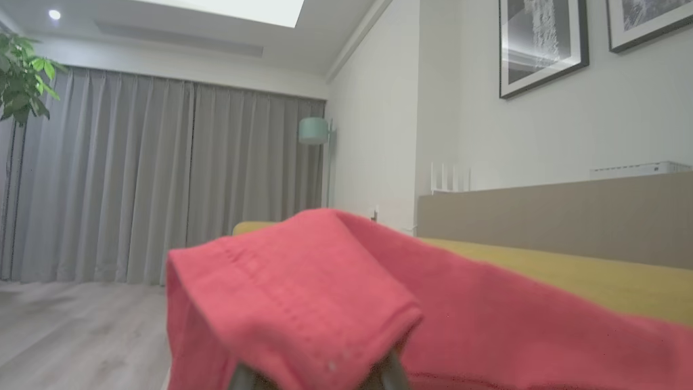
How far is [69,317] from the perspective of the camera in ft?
6.347

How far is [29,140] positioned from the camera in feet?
8.969

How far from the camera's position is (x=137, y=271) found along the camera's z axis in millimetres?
3012

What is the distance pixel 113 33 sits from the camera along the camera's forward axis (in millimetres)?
2895

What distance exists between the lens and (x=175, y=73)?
3186 millimetres

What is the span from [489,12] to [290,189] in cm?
241.2

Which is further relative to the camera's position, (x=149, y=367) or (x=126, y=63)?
(x=126, y=63)

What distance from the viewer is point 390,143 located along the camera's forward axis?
7.111 feet

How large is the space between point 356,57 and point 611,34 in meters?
2.027

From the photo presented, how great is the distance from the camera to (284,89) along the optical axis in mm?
3557

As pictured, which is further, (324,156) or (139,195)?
(324,156)

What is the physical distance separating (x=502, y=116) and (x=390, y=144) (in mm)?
689

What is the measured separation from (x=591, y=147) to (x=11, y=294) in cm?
374.4

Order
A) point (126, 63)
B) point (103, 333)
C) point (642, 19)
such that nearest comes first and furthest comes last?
1. point (642, 19)
2. point (103, 333)
3. point (126, 63)

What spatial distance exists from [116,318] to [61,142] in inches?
76.60

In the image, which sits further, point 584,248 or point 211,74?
point 211,74

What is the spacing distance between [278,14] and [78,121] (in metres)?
2.154

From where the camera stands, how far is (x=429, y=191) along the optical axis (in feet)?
6.139

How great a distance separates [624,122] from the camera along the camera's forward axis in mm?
1155

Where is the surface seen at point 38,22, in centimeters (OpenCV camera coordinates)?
(-280.9, -159.0, 267.9)

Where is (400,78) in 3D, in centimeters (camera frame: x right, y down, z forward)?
(33.3, -73.0, 211.0)

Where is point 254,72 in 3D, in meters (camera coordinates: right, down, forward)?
(-0.977, -1.304, 3.456)

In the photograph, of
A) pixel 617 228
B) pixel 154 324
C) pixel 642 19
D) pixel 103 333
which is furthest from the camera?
pixel 154 324
